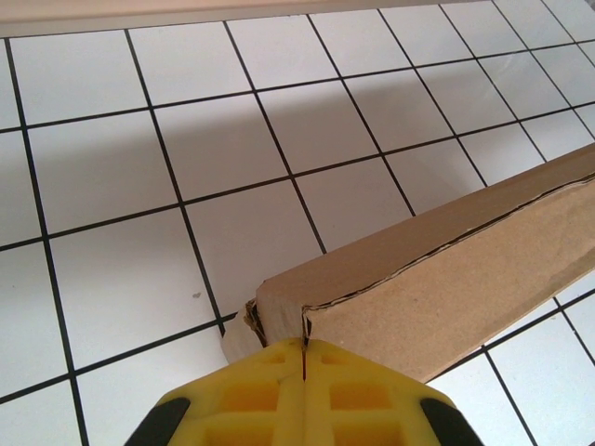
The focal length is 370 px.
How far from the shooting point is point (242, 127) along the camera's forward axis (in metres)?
0.34

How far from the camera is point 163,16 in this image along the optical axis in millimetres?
377

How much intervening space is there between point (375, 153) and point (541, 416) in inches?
10.55

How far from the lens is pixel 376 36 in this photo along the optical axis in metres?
0.44

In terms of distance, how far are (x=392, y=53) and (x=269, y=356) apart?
43.8cm

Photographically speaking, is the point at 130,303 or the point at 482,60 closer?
the point at 130,303

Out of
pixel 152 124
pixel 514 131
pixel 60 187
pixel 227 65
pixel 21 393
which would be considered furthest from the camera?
pixel 514 131

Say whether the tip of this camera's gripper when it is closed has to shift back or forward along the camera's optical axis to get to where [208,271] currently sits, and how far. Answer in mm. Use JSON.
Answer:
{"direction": "forward", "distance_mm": 191}

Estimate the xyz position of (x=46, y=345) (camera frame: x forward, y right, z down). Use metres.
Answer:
(0.242, -0.165, 0.080)

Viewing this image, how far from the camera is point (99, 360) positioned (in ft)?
0.80

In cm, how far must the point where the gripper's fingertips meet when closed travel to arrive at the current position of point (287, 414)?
3.4

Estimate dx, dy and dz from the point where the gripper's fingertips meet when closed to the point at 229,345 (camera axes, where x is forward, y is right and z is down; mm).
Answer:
(151, -46, 46)

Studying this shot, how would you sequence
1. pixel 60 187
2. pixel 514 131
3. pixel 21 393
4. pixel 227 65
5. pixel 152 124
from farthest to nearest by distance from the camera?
pixel 514 131 > pixel 227 65 > pixel 152 124 > pixel 60 187 > pixel 21 393

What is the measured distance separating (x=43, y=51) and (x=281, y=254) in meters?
0.28

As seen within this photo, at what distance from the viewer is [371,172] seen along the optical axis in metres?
0.36

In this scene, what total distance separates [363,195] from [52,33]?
325 mm

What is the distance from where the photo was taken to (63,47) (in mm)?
334

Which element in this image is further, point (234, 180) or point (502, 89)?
point (502, 89)

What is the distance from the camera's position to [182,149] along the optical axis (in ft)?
1.05

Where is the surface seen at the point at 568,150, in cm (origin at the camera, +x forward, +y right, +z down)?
(43.5, 32.6, -8.9)

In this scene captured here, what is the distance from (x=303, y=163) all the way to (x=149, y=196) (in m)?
0.14

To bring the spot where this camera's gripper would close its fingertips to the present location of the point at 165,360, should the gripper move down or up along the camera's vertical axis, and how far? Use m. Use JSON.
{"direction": "down", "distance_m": 0.060}

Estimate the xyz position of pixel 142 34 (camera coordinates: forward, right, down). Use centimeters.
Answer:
(36.0, -15.1, -18.8)

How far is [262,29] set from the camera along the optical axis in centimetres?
39.9

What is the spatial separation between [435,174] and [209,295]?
0.828 feet

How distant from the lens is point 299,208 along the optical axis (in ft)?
1.06

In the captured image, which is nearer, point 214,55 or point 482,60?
point 214,55
